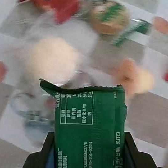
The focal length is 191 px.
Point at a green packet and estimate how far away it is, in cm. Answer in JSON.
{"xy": [90, 145], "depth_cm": 9.9}
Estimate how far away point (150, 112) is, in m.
0.22
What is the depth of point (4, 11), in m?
0.25
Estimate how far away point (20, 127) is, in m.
0.20
